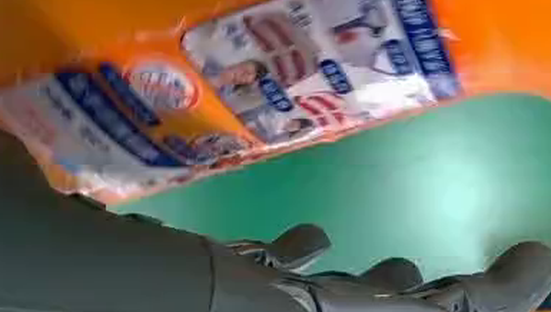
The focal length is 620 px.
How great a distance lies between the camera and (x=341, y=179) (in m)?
0.31

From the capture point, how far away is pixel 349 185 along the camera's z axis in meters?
0.31

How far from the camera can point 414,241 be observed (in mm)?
375

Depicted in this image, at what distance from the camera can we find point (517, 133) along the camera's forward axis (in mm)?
260

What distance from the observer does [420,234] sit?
0.37 m
